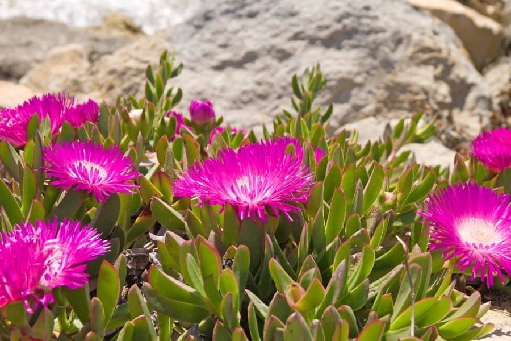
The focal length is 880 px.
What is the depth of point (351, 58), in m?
0.806
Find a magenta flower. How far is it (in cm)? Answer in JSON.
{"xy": [251, 179], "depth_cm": 37.5}
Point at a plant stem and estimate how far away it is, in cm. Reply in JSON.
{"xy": [410, 286], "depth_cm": 35.4}
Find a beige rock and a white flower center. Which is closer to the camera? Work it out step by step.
Beige rock: pixel (58, 70), depth ≈ 95.3 cm
White flower center: pixel (478, 232), depth ≈ 39.0 cm
Depths: 39.0 < 95.3
Closer to the camera: white flower center
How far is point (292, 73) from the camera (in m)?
0.794
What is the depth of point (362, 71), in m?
0.799
